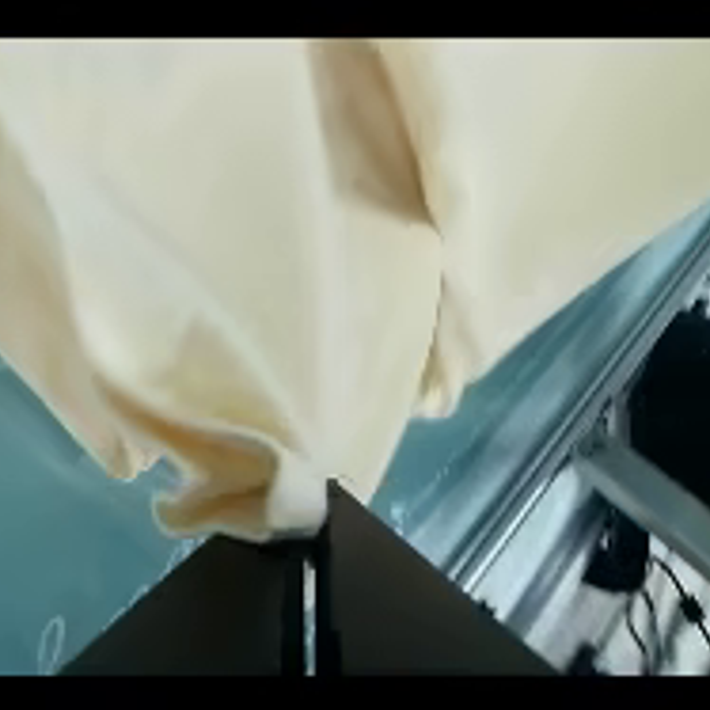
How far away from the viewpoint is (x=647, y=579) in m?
0.714

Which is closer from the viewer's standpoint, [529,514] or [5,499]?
[5,499]

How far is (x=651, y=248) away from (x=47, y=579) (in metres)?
0.446

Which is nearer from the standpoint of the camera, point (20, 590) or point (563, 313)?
point (20, 590)

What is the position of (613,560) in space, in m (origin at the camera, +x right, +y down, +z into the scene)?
(0.192, 0.153, 0.683)

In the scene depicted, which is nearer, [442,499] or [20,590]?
[20,590]

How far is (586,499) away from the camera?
64.6cm

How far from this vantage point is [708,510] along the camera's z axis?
548 millimetres

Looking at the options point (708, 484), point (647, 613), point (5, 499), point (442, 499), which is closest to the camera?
point (5, 499)

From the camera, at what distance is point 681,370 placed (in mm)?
617

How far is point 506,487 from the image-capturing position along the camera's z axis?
550mm

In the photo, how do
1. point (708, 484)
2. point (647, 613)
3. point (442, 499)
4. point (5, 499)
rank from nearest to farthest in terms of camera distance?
point (5, 499), point (442, 499), point (708, 484), point (647, 613)

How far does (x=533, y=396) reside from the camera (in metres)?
0.534

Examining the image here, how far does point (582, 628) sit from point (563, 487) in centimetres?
19.9

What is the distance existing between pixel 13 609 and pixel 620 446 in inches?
15.80

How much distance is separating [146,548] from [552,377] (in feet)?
0.996

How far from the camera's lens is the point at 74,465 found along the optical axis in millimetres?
276

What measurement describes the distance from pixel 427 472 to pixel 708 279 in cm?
33.3

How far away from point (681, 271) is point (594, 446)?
6.24 inches

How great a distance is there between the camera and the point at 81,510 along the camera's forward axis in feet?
0.938

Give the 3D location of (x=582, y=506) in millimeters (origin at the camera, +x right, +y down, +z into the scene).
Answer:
(160, 107, 647)

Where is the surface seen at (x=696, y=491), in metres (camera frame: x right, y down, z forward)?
(0.228, 0.092, 0.617)

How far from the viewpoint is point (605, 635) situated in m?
0.779
